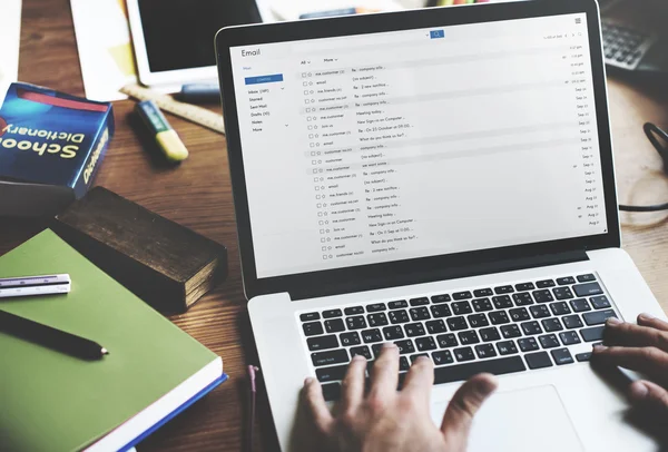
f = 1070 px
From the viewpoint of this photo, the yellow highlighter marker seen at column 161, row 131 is 112.2 centimeters away.
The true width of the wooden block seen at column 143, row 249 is 7.0 centimeters.
